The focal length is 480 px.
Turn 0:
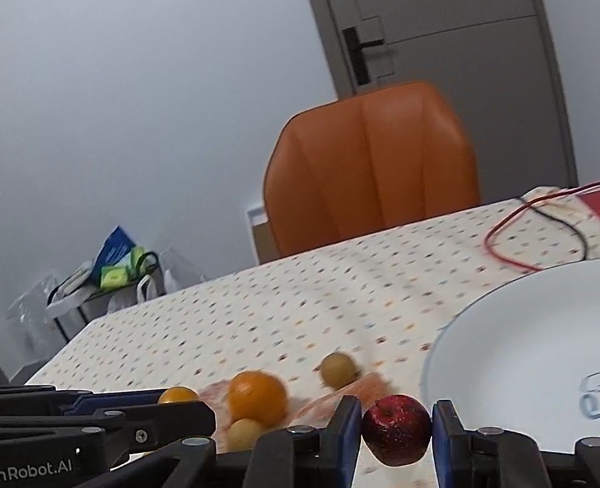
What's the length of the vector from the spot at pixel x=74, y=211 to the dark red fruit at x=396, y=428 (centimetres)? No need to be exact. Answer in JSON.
{"estimate_cm": 245}
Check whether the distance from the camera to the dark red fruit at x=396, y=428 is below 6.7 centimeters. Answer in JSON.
{"estimate": false}
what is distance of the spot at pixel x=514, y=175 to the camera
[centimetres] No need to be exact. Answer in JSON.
{"estimate_cm": 187}
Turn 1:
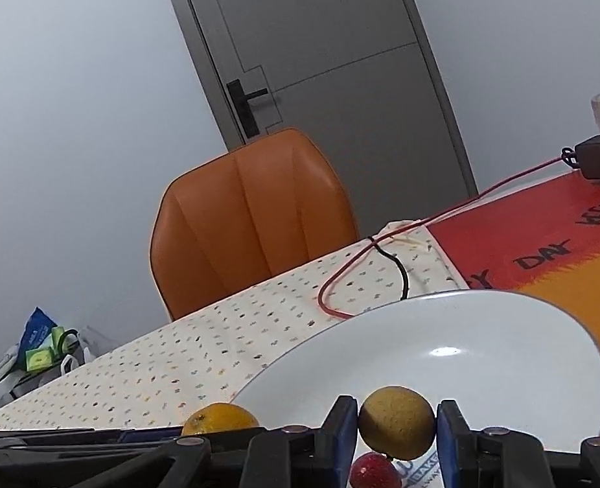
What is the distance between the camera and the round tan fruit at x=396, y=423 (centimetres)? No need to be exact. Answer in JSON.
{"estimate_cm": 12}
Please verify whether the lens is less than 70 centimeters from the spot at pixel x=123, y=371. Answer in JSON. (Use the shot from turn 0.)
{"estimate": true}
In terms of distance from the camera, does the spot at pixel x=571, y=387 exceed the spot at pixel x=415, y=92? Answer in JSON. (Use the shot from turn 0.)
{"estimate": false}
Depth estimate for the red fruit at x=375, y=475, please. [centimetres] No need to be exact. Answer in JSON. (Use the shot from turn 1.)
{"estimate_cm": 19}
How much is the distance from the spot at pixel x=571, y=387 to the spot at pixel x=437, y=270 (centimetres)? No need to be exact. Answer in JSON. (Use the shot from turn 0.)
{"estimate_cm": 23}
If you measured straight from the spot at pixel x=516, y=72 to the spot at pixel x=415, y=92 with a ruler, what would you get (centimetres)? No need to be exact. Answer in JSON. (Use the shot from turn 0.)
{"estimate_cm": 98}
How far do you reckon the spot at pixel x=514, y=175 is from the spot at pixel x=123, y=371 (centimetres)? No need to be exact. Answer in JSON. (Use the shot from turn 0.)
{"estimate_cm": 180}
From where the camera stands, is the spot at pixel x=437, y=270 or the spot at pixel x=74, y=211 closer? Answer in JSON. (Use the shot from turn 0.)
{"estimate": "spot at pixel x=437, y=270"}
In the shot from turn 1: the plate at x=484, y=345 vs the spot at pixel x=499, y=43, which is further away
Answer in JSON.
{"estimate": "spot at pixel x=499, y=43"}
